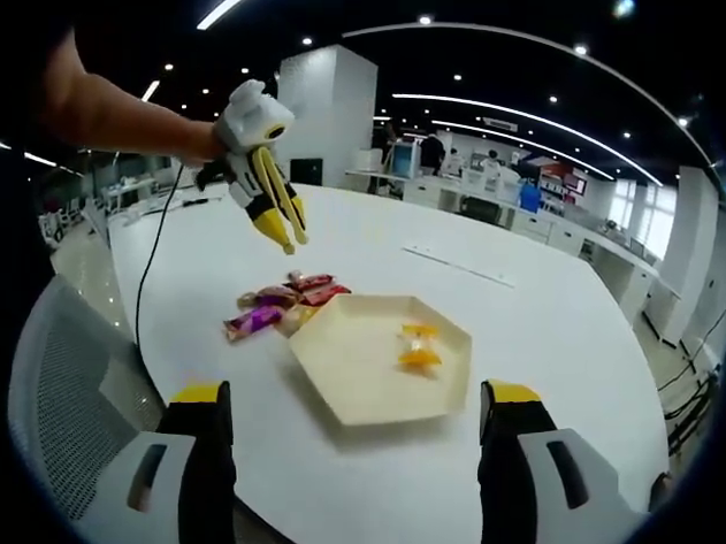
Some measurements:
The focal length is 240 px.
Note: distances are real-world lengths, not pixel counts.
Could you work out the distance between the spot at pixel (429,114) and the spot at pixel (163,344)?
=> approx 666.0 cm
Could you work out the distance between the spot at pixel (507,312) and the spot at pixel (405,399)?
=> approx 28.7 cm
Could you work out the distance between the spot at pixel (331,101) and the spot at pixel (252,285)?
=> approx 285.8 cm
